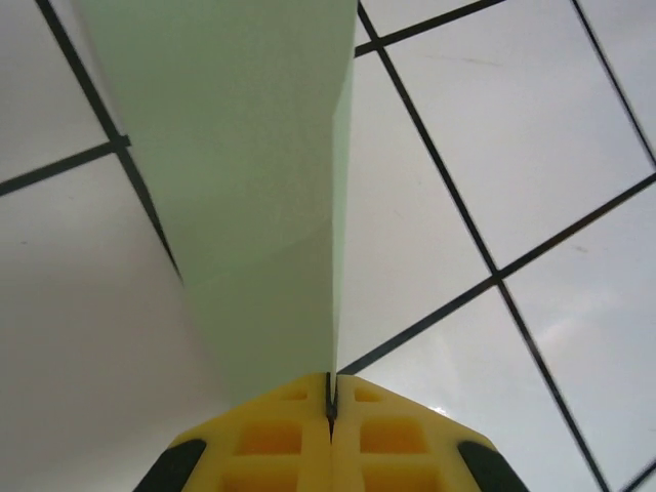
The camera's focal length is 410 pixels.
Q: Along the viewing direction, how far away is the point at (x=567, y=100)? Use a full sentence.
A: The point at (x=567, y=100) appears at a camera distance of 17.3 centimetres.
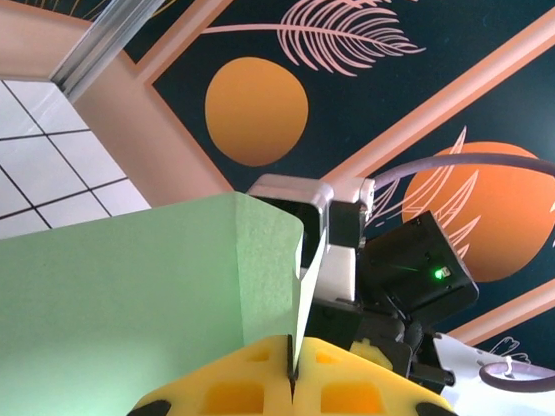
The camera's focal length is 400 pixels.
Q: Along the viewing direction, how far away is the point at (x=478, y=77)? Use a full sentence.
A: The point at (x=478, y=77) appears at a camera distance of 57.0 centimetres.
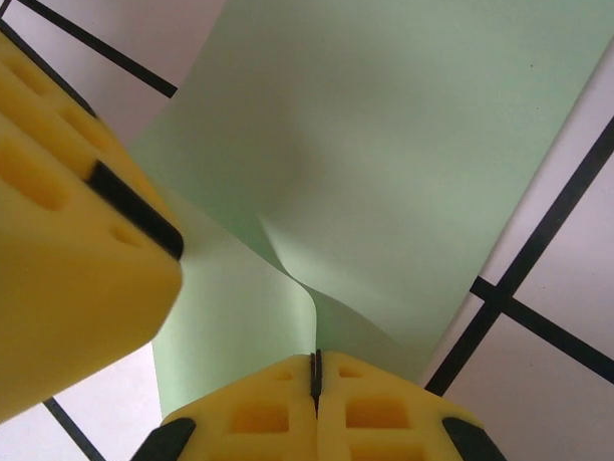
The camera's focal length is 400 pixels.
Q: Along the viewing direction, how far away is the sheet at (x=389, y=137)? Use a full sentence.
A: The sheet at (x=389, y=137) appears at a camera distance of 9.8 centimetres.
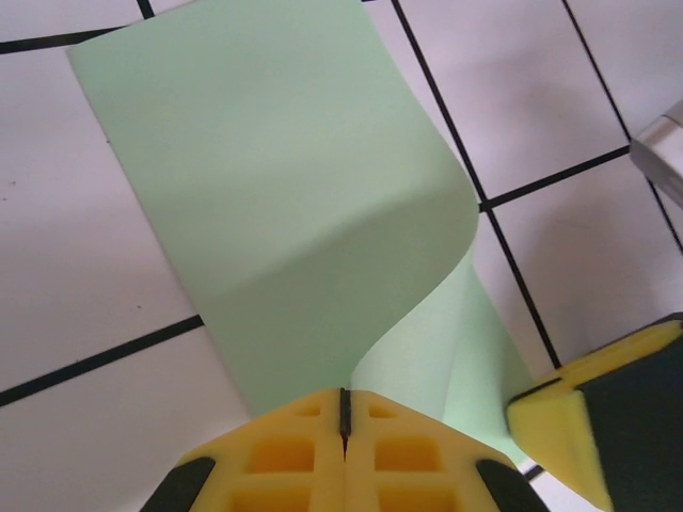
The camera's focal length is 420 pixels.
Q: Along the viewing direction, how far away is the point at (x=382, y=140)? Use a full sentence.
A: The point at (x=382, y=140) appears at a camera distance of 16.5 centimetres.
